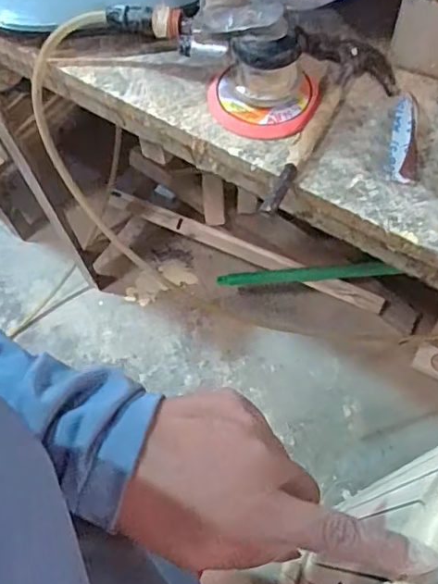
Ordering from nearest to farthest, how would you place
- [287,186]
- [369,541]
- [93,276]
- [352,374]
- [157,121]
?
[369,541] < [287,186] < [157,121] < [352,374] < [93,276]

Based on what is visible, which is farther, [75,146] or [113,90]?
[75,146]

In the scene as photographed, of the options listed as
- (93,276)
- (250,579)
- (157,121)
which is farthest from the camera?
(93,276)

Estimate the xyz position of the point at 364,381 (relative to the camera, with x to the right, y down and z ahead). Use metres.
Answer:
(0.342, 0.211, 1.277)

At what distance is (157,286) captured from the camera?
144.2 centimetres

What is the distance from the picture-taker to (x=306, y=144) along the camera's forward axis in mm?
536

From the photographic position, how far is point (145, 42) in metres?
0.631

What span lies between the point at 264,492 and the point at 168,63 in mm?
513

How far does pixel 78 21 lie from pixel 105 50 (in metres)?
0.056

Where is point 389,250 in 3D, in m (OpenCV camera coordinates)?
(0.166, -0.041, 0.528)

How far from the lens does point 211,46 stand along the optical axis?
527mm

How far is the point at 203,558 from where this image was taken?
0.878 feet

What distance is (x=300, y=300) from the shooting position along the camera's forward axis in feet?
4.647

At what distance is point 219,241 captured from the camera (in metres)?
1.334

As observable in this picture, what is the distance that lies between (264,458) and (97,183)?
1407mm

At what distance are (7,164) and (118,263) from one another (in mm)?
356

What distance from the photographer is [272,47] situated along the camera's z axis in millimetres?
502

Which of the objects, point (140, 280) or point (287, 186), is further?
point (140, 280)

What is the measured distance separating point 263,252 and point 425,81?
0.759 meters

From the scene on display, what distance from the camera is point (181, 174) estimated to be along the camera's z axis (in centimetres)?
134.6

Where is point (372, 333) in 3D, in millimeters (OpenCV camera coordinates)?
(376, 102, 1327)

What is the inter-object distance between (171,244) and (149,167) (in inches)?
8.19

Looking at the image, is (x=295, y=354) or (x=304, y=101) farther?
(x=295, y=354)
